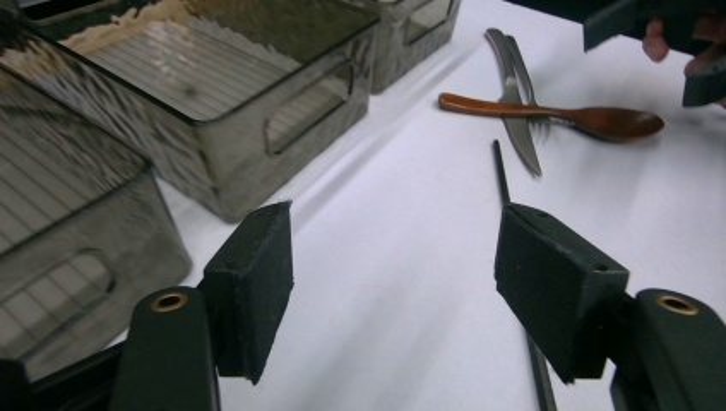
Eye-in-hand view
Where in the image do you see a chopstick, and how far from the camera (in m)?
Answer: (500, 172), 0.269 m
